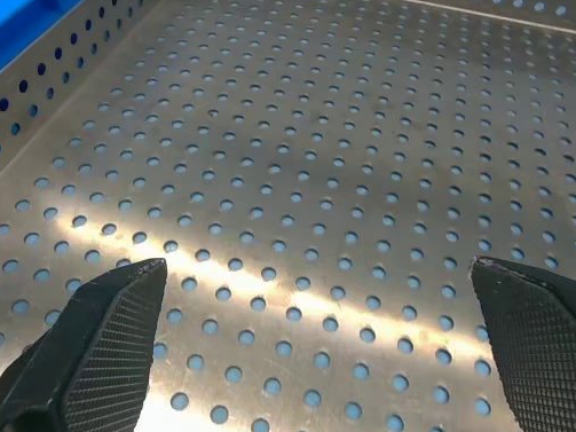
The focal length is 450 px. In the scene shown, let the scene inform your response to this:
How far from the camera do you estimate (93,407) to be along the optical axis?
6.4 centimetres

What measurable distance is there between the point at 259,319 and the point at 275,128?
0.125 m

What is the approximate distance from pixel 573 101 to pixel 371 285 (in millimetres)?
217

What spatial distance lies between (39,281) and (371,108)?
21.5 cm

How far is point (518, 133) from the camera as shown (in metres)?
0.289

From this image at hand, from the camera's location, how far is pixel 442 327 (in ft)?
0.670

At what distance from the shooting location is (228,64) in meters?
0.313

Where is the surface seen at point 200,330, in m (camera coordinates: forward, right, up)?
(0.192, -0.037, -0.049)

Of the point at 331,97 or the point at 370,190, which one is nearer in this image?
the point at 370,190

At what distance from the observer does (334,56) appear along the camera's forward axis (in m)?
0.326

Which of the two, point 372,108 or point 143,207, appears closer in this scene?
point 143,207

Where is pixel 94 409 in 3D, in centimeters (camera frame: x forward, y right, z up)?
(6.4, -2.8, -2.8)

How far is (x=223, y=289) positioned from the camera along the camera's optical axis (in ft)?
0.675

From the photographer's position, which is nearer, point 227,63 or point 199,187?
point 199,187

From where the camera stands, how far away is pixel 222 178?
0.247 meters

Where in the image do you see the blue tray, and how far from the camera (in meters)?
(9, 4), 0.221 meters

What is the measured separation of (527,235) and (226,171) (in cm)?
16.2

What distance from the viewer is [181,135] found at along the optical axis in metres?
0.265
